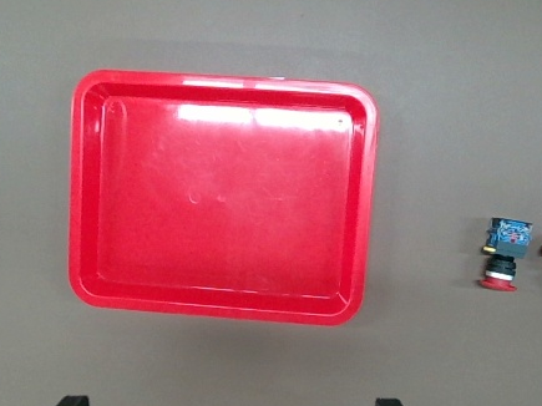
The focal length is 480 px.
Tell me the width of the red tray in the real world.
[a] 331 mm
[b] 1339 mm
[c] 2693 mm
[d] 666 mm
a
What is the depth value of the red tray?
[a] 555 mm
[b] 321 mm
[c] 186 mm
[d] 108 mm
a
